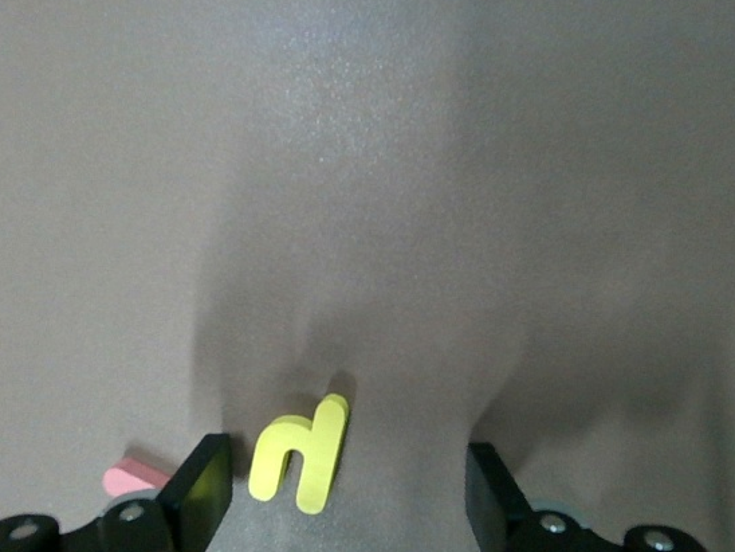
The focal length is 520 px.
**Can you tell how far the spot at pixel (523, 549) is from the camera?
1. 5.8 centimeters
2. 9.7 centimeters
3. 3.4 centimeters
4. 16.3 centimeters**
2. 9.7 centimeters

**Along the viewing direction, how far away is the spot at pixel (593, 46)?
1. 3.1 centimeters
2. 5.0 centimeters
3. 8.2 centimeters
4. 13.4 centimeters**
4. 13.4 centimeters

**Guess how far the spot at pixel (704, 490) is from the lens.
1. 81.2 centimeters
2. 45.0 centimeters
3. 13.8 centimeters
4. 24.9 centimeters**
3. 13.8 centimeters

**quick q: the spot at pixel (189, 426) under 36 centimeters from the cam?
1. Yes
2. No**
1. Yes

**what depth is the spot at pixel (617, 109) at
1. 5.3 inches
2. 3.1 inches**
1. 5.3 inches

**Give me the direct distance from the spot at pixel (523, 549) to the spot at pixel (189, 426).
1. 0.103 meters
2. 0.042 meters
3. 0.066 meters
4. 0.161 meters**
1. 0.103 meters

